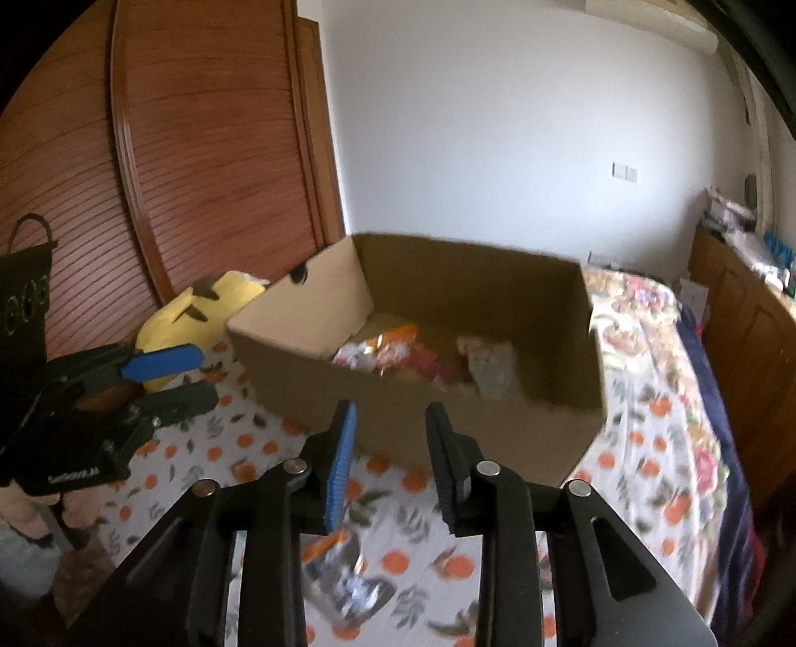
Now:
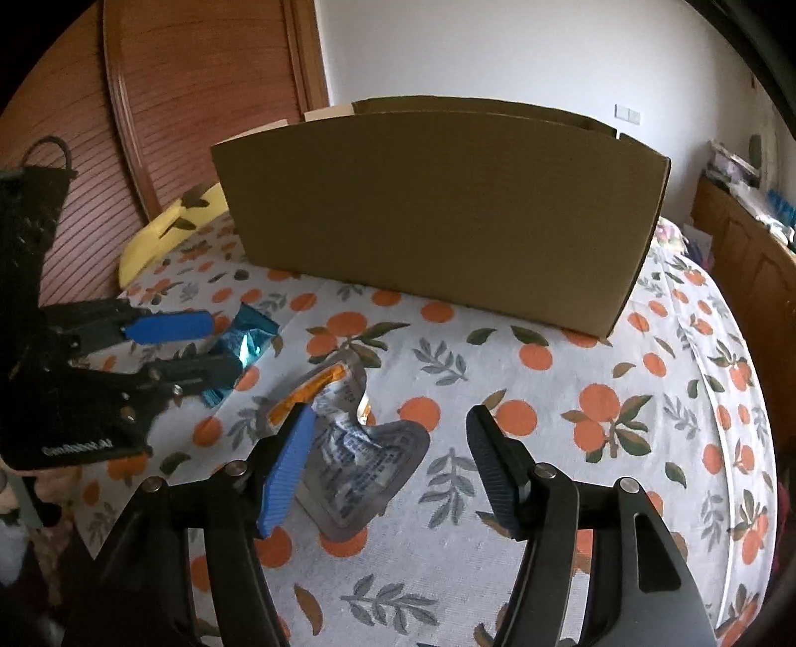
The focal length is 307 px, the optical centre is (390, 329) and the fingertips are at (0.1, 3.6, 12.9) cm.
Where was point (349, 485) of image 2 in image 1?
[349, 606]
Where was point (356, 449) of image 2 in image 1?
[353, 590]
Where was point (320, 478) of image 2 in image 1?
[332, 599]
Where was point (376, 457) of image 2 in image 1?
[365, 594]
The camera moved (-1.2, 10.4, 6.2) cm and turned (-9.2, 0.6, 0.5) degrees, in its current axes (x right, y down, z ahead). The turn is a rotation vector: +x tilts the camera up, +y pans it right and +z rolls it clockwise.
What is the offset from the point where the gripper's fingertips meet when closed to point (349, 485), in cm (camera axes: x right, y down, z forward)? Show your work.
Same point in image 1: (349, 606)
Lens distortion: too large to triangulate
Depth ~ 11.6 cm
Right of the camera ~ -1.7 cm
Down from the camera ~ 6.5 cm
From the fingertips = (right, down, depth) - fingertips = (-1.7, 6.5, 11.6) - (0.1, 3.6, 12.9) = (-1.8, 2.9, -1.3) cm
Between the fingers? no
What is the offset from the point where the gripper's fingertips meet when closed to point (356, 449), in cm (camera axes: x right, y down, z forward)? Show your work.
Same point in image 1: (353, 590)
Lens distortion: too large to triangulate
Depth ~ 12.2 cm
Right of the camera ~ -1.4 cm
Down from the camera ~ 5.1 cm
From the fingertips = (right, down, depth) - fingertips = (-1.4, 5.1, 12.2) - (0.1, 3.6, 12.9) = (-1.5, 1.5, -0.7) cm
Between the fingers? maybe
